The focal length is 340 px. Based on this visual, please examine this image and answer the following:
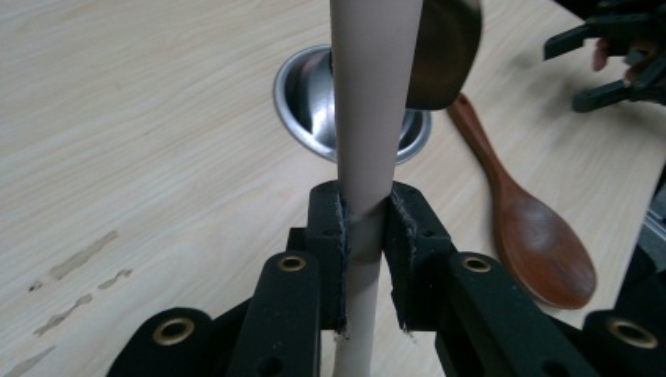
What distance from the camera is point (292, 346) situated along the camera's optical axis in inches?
1.95

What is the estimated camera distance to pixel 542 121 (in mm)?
363

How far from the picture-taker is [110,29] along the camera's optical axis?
11.52 inches

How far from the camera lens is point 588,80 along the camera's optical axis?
16.66 inches

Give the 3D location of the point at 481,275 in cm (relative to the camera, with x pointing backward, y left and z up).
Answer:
(-6.6, -2.9, -1.7)

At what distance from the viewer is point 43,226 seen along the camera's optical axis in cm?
20.4

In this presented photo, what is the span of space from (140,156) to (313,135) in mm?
128

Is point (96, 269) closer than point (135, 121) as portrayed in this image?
Yes

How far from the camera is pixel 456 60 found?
0.607ft

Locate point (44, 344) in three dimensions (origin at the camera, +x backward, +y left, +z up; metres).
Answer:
(-0.177, 0.151, -0.082)

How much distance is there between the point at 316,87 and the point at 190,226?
160 millimetres

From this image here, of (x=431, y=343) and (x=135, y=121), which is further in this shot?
(x=135, y=121)

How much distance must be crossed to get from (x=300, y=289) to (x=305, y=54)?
0.30 metres

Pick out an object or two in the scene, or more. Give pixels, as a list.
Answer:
- beige handle (369, 95)

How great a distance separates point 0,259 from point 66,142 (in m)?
0.08

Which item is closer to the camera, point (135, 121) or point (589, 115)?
point (135, 121)

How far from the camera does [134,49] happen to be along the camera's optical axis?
28.7 centimetres

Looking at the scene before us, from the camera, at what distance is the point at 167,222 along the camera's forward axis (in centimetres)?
22.2
